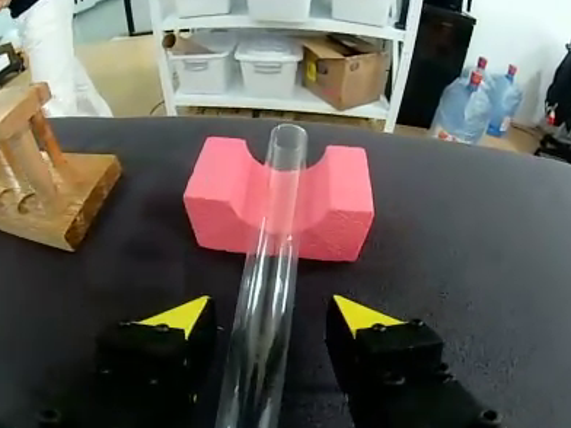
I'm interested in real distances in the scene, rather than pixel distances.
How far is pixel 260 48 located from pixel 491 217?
1372mm

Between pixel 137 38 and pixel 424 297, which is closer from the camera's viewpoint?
pixel 424 297

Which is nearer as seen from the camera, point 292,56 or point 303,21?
point 303,21

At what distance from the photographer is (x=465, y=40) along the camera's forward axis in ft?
3.788

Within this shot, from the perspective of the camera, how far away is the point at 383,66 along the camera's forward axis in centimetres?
129.9

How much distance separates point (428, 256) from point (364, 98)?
1402mm

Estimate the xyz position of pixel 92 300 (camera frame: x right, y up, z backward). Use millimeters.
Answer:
(-92, -44, -123)

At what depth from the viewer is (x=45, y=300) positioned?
0.119 metres

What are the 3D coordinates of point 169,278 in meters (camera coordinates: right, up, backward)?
(-0.055, -0.032, -0.137)

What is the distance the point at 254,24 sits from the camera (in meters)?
1.095

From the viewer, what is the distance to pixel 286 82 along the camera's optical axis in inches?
52.11

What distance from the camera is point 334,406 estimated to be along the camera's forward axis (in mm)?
103

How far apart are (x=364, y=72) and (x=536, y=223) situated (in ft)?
4.212

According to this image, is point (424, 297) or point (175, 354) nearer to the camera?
point (175, 354)

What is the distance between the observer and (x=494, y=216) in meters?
0.172

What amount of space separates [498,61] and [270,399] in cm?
216.2

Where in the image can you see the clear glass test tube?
(267, 243)

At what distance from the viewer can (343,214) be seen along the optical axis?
123 millimetres
